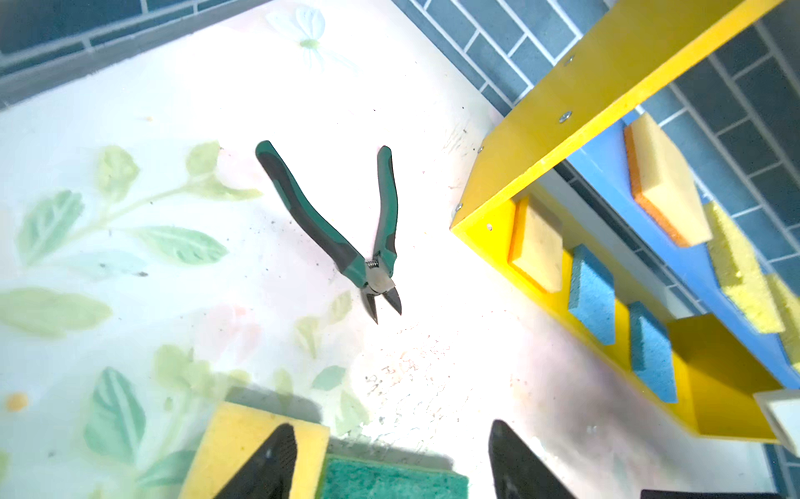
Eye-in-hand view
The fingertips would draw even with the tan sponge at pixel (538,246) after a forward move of 26.0 cm.
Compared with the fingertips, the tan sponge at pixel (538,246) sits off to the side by 19.0 cm to the right.
